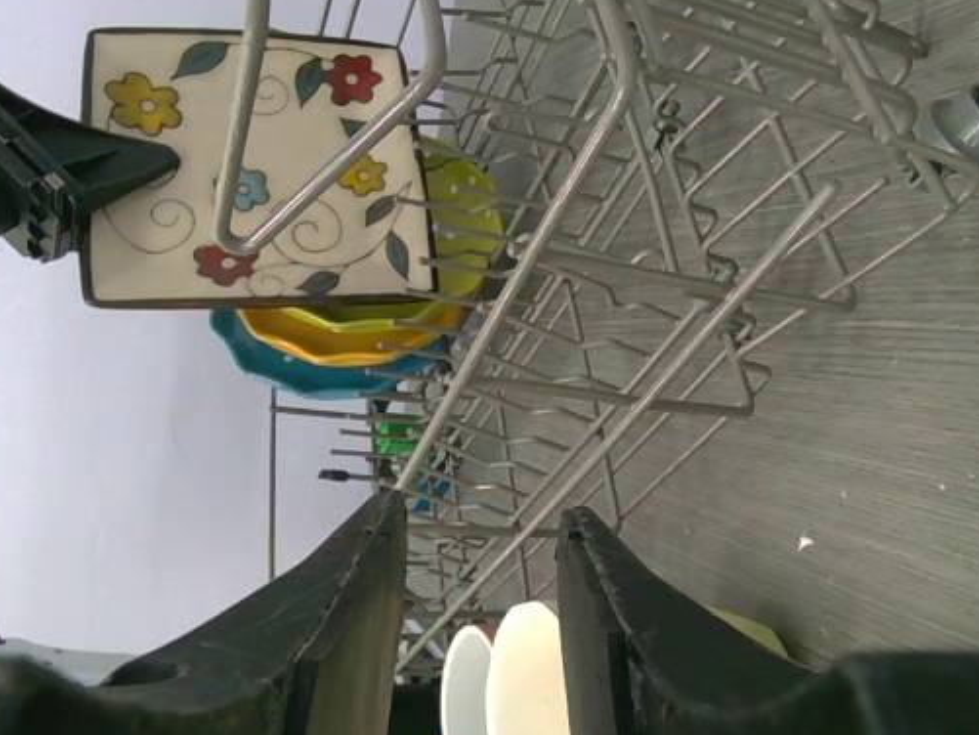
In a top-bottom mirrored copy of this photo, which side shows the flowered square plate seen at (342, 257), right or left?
left
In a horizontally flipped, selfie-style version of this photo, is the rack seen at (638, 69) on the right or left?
left
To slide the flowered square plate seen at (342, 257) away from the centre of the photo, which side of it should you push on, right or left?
right
